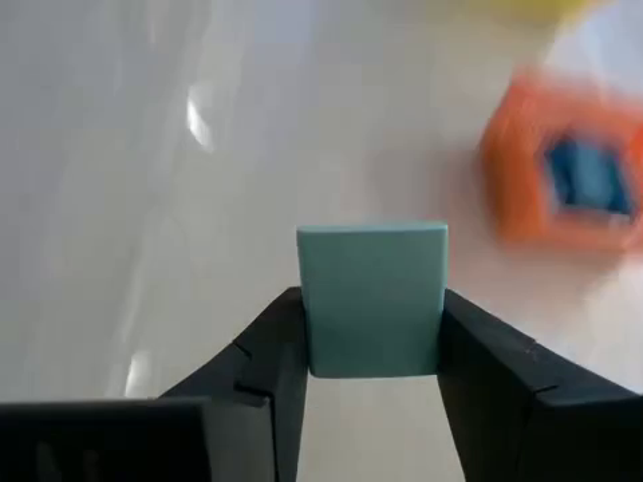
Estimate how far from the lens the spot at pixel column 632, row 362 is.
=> 0.281 meters
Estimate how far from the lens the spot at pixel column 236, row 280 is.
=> 0.221 meters
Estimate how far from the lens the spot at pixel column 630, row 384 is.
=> 0.273 meters
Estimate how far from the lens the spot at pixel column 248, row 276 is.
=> 0.224 meters
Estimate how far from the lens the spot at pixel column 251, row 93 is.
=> 0.264 meters
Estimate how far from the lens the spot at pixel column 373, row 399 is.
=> 0.220 meters
